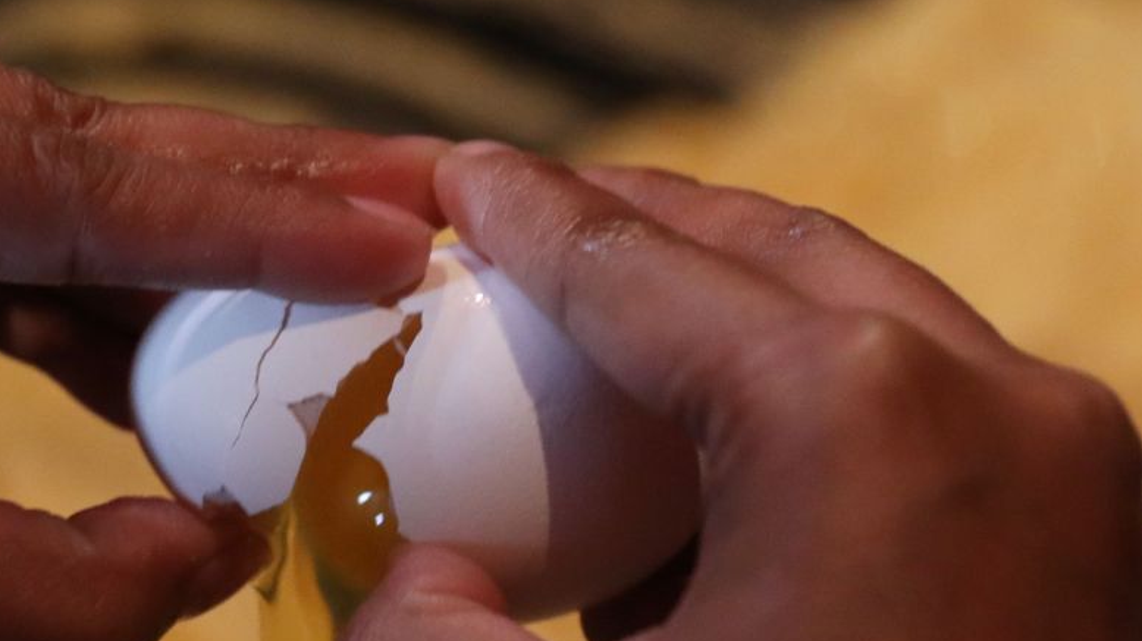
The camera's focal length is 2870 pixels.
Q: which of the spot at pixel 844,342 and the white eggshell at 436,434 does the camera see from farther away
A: the white eggshell at 436,434
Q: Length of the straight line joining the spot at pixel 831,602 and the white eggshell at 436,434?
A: 7.4 cm
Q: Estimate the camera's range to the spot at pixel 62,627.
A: 31.2 cm
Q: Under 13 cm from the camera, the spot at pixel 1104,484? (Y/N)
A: N
